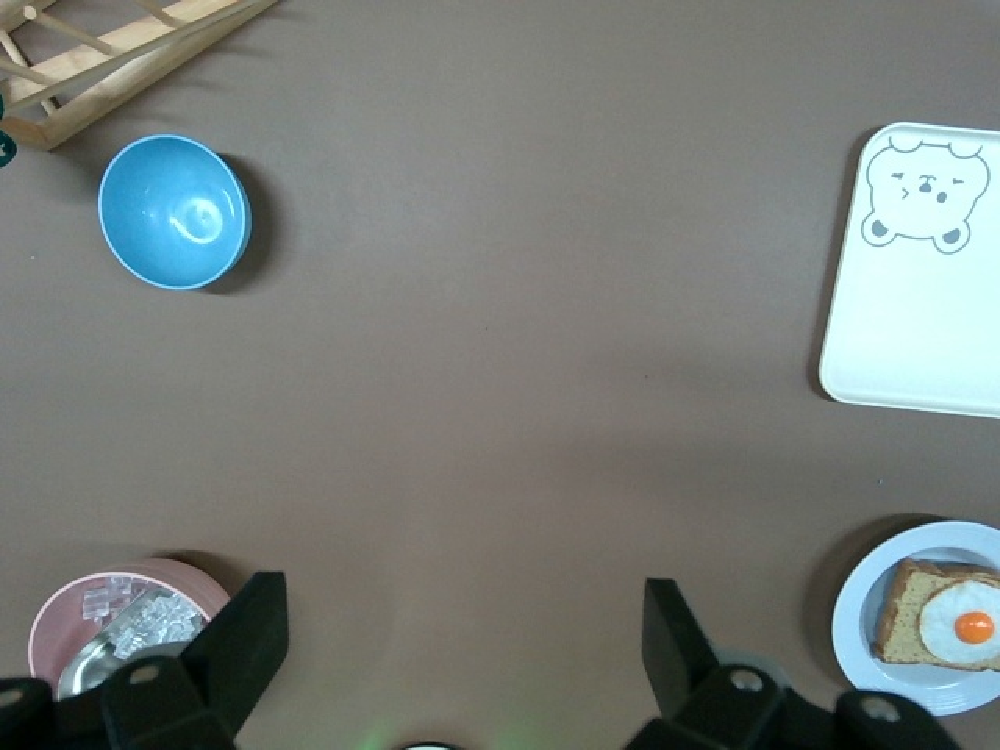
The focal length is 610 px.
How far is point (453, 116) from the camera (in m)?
0.57
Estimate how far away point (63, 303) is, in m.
0.61
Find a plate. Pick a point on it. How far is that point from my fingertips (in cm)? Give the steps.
Where the fingertips would meet: at (466, 610), depth: about 16.4 cm
Plate: at (914, 311), depth: about 59.2 cm
Forward = object depth - fingertip depth = 59.2 - 16.4 = 42.8 cm
Right of the fingertips: about 41.5 cm
Down from the fingertips: about -13.2 cm
Straight-line distance = sqrt(forward^2 + right^2 + down^2) = sqrt(42.8^2 + 41.5^2 + (-13.2)^2) = 61.1 cm
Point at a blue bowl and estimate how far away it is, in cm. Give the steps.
Position in the image: (172, 202)
Edges: (122, 263), (223, 162)
Size in pixels = sqrt((223 - 122)^2 + (263 - 162)^2) = 143 px
Real size: about 13.4 cm
Distance from the camera = focal length * real size / size in pixels = 610 * 13.4 / 143 = 57.2 cm
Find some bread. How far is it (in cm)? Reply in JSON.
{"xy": [917, 578], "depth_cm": 59.4}
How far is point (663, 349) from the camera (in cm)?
60.5
